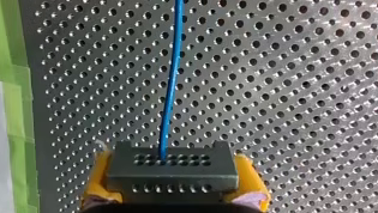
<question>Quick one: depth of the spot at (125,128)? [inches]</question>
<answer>18.5 inches.</answer>
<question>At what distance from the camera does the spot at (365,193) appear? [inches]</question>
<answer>18.0 inches.</answer>
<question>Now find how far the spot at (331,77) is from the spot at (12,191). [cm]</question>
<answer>48.1 centimeters.</answer>
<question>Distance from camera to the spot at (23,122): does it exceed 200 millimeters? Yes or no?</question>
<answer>Yes.</answer>
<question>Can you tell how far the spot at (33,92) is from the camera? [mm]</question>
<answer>462 millimeters.</answer>
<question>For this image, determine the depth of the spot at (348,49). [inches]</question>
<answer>15.2 inches.</answer>
